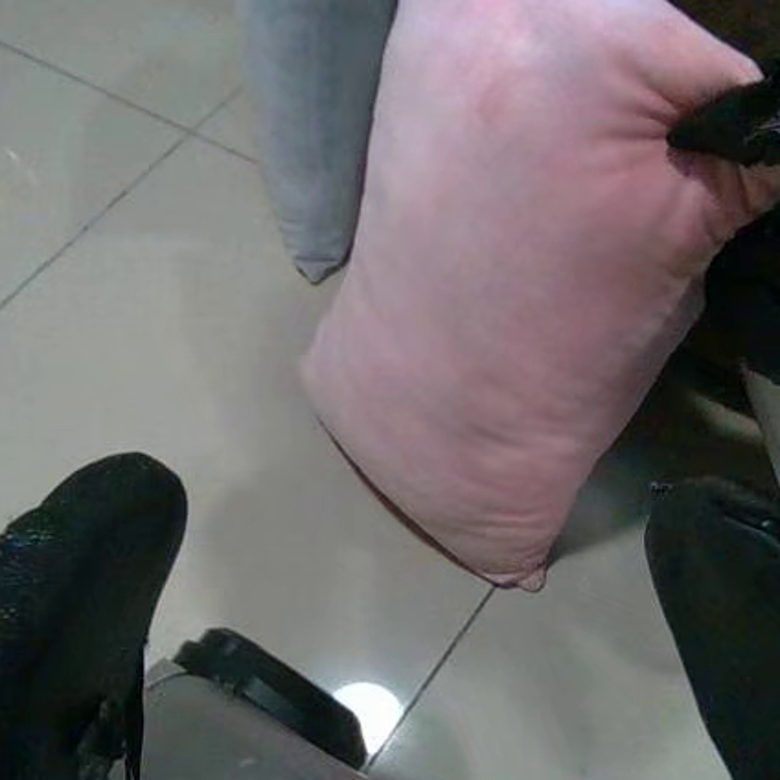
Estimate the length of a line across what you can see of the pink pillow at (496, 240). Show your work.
Physical size ≈ 21.6 cm
Endpoints: (369, 159), (670, 350)
Apparent size = sqrt((670 - 369)^2 + (350 - 159)^2) = 356 px
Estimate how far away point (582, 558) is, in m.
0.596
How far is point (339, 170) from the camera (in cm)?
62.0
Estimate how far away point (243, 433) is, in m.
0.664
